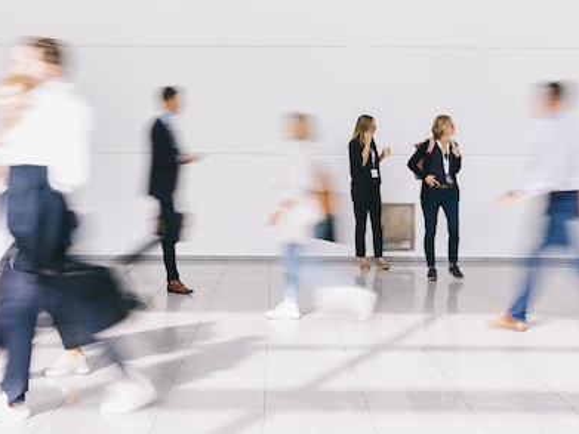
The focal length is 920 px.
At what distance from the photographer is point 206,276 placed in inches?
371

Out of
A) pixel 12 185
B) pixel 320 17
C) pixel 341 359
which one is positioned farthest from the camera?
pixel 320 17

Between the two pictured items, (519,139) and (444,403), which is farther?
(519,139)

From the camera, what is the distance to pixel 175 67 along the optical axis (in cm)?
1058

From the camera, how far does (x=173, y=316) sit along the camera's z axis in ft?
22.9

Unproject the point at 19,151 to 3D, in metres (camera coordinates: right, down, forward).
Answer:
(-1.19, -0.29, 3.98)

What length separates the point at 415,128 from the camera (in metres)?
10.7

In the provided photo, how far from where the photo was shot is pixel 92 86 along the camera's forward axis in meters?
10.6

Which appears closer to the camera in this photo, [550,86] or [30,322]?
[30,322]

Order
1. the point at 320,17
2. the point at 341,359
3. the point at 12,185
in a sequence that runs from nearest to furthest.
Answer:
the point at 12,185 < the point at 341,359 < the point at 320,17

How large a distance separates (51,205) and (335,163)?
6937mm

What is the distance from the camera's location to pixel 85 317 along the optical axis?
4.24m

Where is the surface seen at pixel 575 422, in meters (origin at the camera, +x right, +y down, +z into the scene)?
(1.33, 0.96, 4.35)

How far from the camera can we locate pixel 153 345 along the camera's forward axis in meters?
5.90

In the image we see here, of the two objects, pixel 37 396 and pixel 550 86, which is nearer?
pixel 37 396

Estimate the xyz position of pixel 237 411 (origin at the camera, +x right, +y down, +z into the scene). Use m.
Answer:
(-0.25, 0.93, 4.41)

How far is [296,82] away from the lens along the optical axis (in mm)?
10644

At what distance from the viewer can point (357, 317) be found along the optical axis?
7.08 m

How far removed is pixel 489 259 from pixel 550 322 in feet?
12.6

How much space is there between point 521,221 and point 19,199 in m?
7.87

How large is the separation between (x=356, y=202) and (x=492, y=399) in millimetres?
5573

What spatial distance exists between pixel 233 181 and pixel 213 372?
5.64 m

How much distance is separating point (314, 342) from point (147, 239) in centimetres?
492
